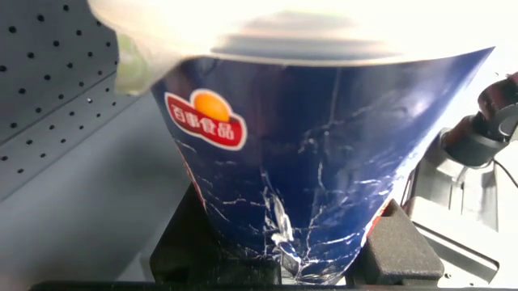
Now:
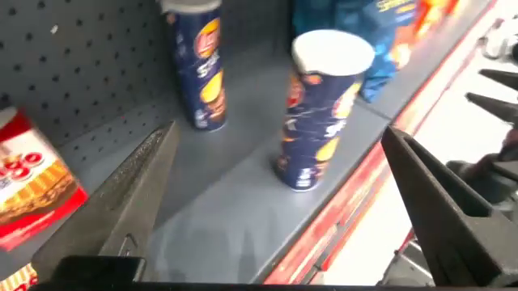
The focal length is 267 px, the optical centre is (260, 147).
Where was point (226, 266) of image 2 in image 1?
out of view
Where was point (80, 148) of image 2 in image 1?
out of view
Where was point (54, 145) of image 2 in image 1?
out of view
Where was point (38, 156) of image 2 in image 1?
out of view
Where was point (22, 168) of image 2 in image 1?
out of view
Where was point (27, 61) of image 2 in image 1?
out of view
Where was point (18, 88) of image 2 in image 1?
out of view
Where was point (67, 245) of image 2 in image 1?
on the gripper
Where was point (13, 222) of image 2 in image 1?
out of view
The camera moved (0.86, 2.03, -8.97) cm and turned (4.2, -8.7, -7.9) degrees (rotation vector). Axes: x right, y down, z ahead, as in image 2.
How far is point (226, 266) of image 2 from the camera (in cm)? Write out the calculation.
In image 1: out of view, so can't triangulate
Depth by eye: about 31.3 cm
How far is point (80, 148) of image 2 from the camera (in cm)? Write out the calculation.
In image 1: out of view, so can't triangulate
Depth by eye: about 38.9 cm
